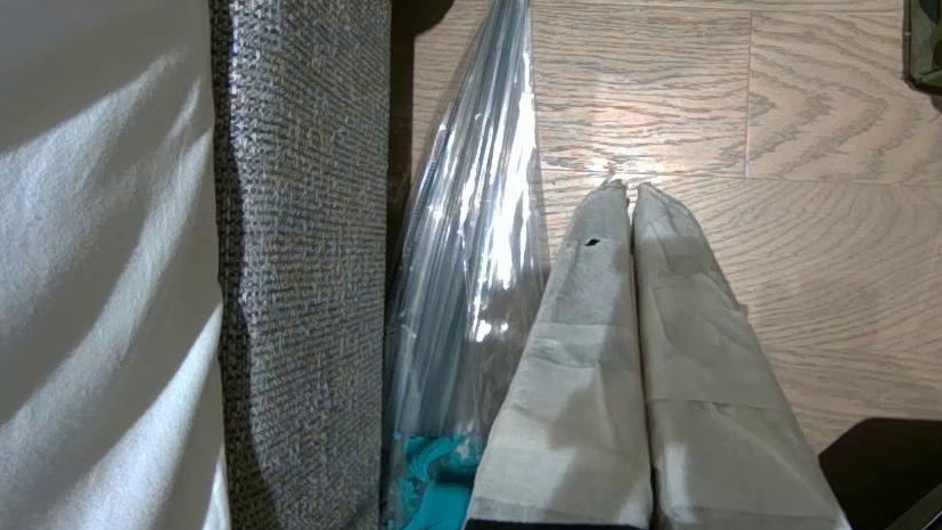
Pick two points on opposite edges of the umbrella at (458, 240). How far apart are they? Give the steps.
Physical size ≈ 10.3 cm
Opposite edges: (404, 230), (539, 255)
Size in pixels = √((539 − 404)² + (255 − 230)²) = 137 px
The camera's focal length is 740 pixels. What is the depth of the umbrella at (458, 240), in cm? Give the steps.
Depth = focal length × physical size ÷ size in pixels = 740 × 10.3 ÷ 137 = 55.6 cm
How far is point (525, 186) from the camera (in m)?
0.553
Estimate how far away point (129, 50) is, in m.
0.204
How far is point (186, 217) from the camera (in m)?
0.236
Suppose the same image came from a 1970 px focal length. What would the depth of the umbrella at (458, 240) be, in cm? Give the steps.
Depth = focal length × physical size ÷ size in pixels = 1970 × 10.3 ÷ 137 = 148.1 cm
